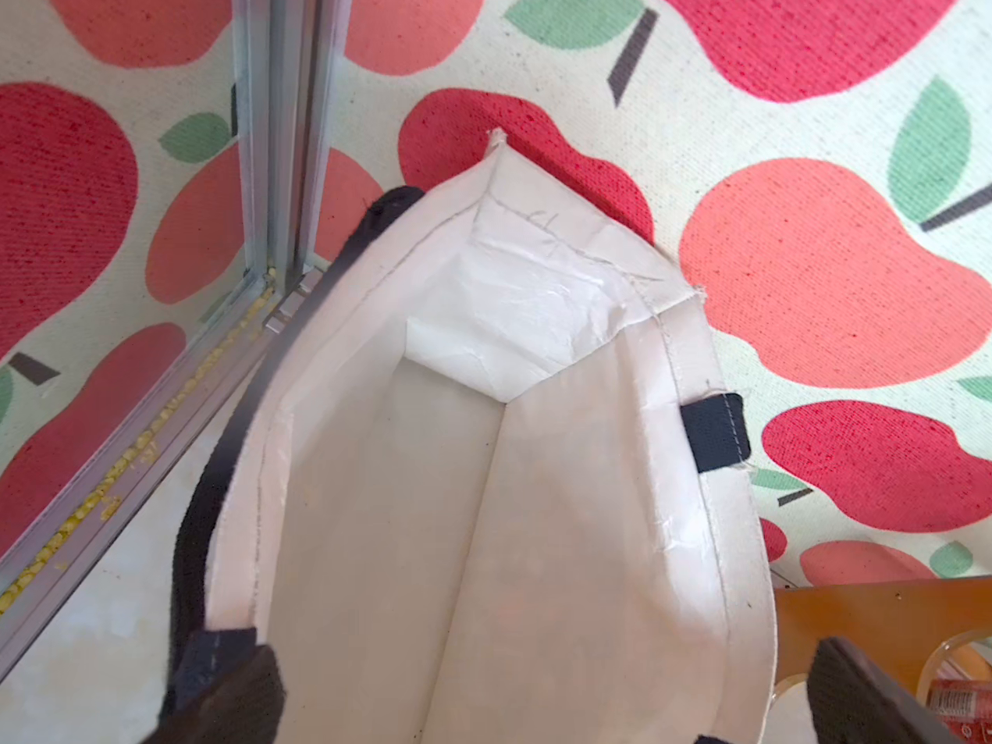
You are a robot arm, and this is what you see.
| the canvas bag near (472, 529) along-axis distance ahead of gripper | 11 inches |
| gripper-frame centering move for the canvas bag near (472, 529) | Left: 2 inches and down: 9 inches |
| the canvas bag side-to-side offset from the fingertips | Left: 2 inches |
